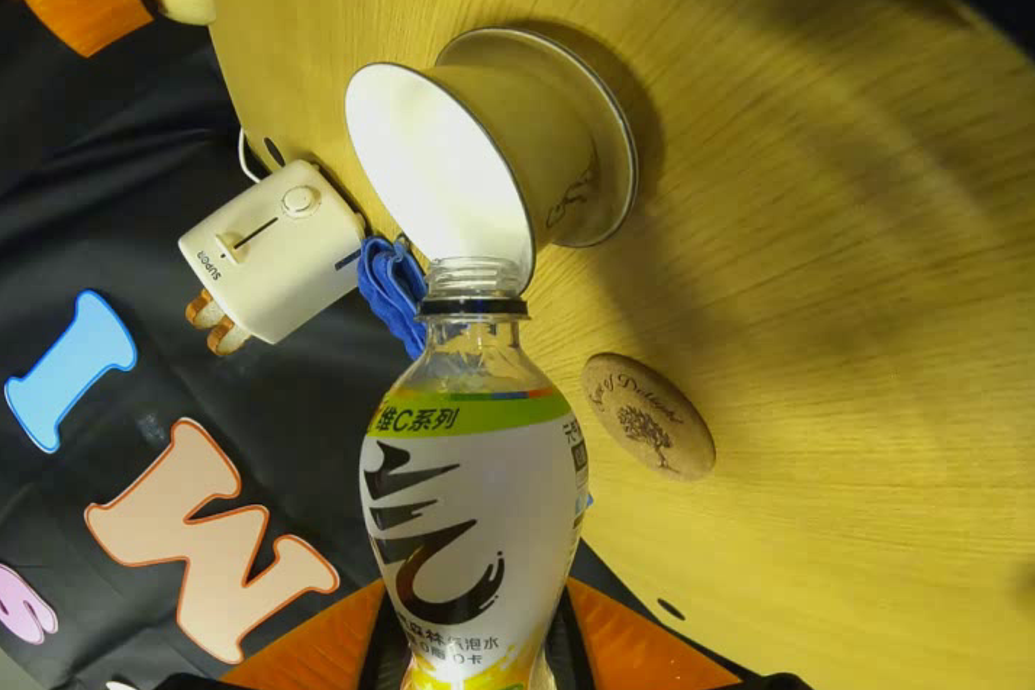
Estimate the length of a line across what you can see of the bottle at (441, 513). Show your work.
Physical size ≈ 4.8 cm
Edge pixels: (364, 513), (582, 513)
Size in pixels = 582 - 364 = 218 px
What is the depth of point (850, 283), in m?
0.083
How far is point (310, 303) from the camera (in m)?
0.470
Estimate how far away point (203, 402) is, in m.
0.612
